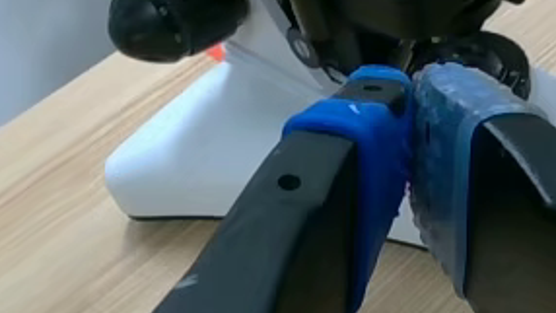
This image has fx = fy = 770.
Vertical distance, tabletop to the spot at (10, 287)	0 inches
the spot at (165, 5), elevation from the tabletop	5 inches
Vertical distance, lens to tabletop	12 inches
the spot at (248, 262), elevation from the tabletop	9 inches
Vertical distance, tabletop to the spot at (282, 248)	9 inches
